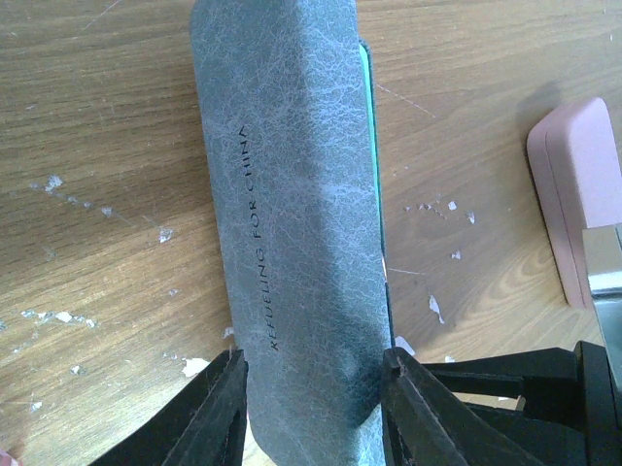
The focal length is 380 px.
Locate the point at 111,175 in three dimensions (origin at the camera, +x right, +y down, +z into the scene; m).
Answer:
(-0.071, -0.022, 0.135)

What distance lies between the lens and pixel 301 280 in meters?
0.095

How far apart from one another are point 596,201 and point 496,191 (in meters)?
0.081

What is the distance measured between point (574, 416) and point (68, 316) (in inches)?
7.28

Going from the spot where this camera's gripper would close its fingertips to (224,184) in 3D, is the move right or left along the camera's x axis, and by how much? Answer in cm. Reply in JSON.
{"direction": "left", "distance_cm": 2.8}

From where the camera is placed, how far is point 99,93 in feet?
0.433

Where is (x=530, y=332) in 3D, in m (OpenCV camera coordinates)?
(0.169, 0.073, 0.290)

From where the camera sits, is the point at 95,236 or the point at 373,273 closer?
the point at 373,273

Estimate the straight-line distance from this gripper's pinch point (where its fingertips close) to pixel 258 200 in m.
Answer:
0.047

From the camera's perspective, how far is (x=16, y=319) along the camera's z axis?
122 mm

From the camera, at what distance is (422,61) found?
216mm

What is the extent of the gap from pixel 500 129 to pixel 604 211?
10.6 centimetres

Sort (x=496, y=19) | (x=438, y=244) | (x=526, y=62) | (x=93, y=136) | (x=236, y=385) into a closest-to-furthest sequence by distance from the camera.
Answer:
(x=236, y=385), (x=93, y=136), (x=438, y=244), (x=496, y=19), (x=526, y=62)

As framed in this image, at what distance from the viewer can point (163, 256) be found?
0.146 metres

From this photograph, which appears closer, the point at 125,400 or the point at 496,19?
the point at 125,400

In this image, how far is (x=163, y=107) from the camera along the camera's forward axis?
14.4 centimetres

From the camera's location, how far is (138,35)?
0.138 meters

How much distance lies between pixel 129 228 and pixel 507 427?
0.151 metres

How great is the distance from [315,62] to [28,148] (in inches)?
3.99

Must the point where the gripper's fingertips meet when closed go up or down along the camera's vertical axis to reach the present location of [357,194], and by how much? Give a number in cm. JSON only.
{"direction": "up", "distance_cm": 4.4}

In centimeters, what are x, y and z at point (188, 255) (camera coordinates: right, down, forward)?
(-4.8, 0.7, 15.1)

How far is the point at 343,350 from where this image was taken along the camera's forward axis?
0.295ft

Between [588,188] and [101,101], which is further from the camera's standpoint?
[588,188]

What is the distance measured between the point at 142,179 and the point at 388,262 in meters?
0.129

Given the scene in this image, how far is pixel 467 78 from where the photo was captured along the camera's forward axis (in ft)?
0.782

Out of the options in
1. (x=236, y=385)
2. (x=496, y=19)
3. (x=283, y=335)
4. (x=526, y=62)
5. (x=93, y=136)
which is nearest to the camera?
(x=236, y=385)

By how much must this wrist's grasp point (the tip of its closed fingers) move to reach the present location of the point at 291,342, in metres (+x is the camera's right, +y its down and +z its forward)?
(-0.006, -0.005, 0.009)
